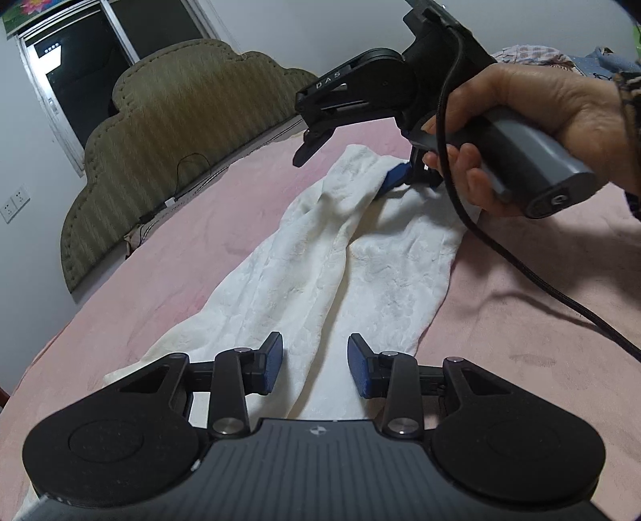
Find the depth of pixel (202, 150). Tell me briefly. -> The camera is 1447mm from pixel (202, 150).
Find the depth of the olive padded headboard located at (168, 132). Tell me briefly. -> The camera is 1297mm from the olive padded headboard located at (168, 132).
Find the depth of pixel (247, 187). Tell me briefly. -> The camera is 562mm from pixel (247, 187).
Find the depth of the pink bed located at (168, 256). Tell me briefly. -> The camera is 469mm from the pink bed located at (168, 256).
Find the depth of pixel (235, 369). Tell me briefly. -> The camera is 88mm from pixel (235, 369).
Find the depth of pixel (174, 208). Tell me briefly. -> The camera is 1089mm from pixel (174, 208).
